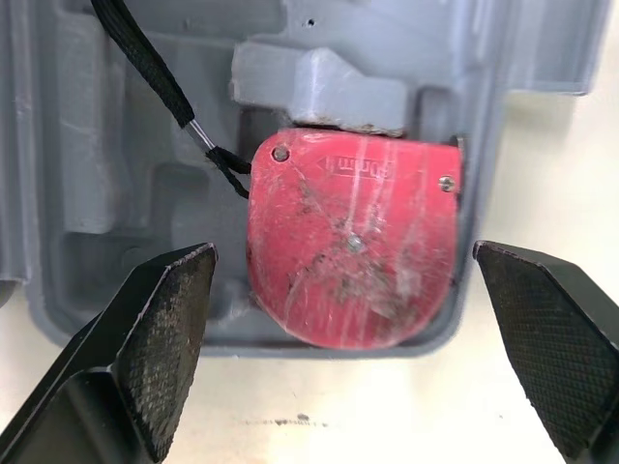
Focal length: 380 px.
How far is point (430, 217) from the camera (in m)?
0.096
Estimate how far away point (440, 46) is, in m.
0.106
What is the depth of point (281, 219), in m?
0.093
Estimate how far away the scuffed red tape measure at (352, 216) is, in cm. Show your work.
True size ≈ 5.3 cm
Opposite edges: (343, 348), (359, 135)
Apparent size = √((359 - 343)² + (348 - 135)²) = 214 px
Depth = focal length · true size / apparent size = 380 · 5.3 / 214 = 9.4 cm
